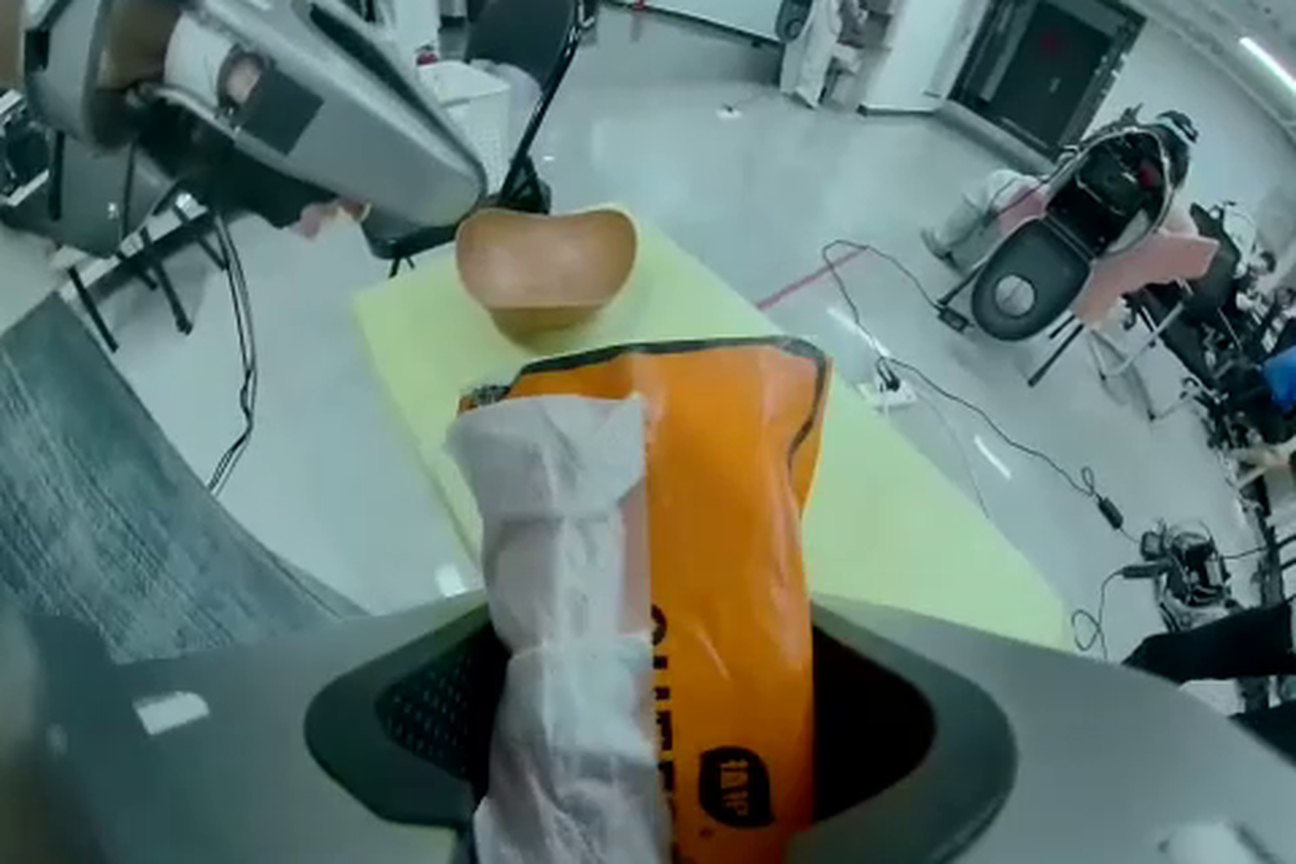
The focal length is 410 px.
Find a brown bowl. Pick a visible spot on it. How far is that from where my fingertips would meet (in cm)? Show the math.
Where the fingertips would meet: pixel (625, 585), depth: about 10.7 cm
Brown bowl: pixel (538, 274), depth: about 55.9 cm
Ahead = object depth - fingertip depth = 55.9 - 10.7 = 45.2 cm
Right of the fingertips: about -15.3 cm
Down from the fingertips: about -22.3 cm
Total distance = sqrt(ahead^2 + right^2 + down^2) = sqrt(45.2^2 + (-15.3)^2 + (-22.3)^2) = 52.7 cm
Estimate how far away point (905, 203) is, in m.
2.028
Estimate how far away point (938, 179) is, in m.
2.463
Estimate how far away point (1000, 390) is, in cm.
122.3
